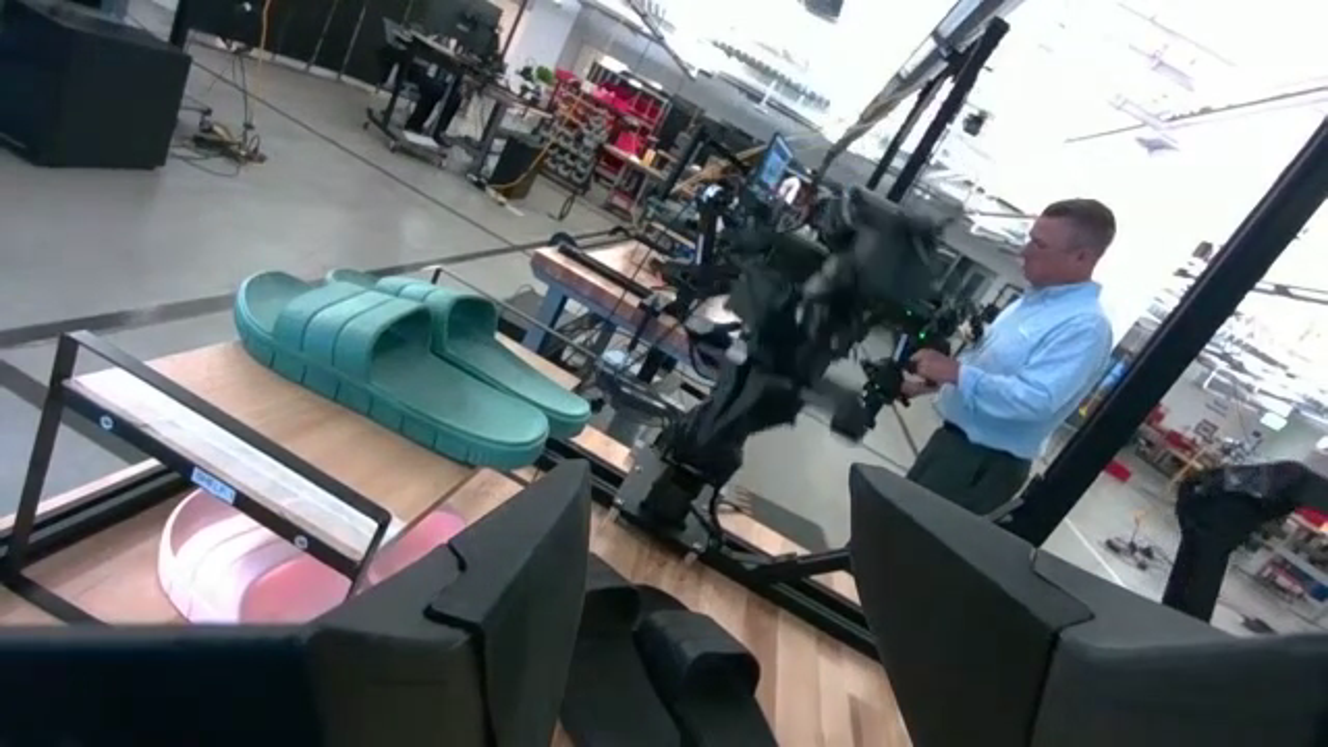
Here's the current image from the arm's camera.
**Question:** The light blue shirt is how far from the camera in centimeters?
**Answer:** Somewhere near 180.5 centimetres.

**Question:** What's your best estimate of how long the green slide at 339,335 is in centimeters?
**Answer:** I'd guess 25.2 centimetres.

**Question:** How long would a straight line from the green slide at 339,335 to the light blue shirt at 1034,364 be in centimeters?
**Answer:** I get 180.8 centimetres.

